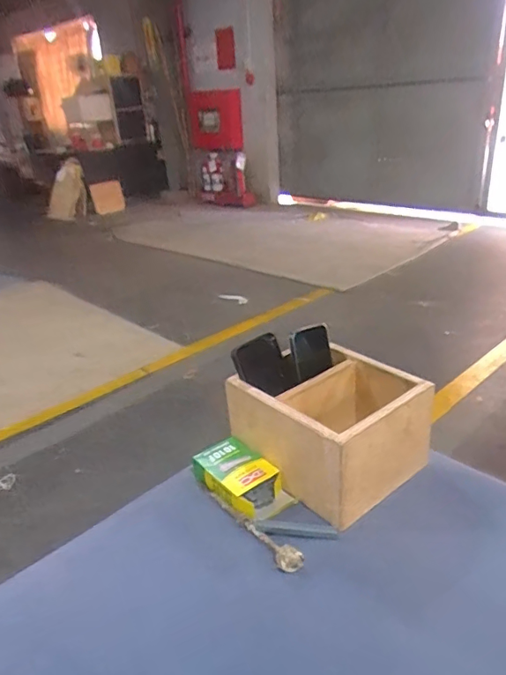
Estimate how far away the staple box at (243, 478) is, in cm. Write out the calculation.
Opposite edges: (205, 449), (282, 511)
True span ≈ 13.6 cm
Span in the image = √((282 - 205)² + (511 - 449)²) = 99 px
Focal length ≈ 510 px
Distance = focal length · true span / span in the image = 510 · 13.6 / 99 = 70.1 cm
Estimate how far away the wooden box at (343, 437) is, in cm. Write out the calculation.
Opposite edges: (229, 429), (431, 429)
True span ≈ 28.8 cm
Span in the image = 431 - 229 = 202 px
Distance = focal length · true span / span in the image = 510 · 28.8 / 202 = 72.7 cm
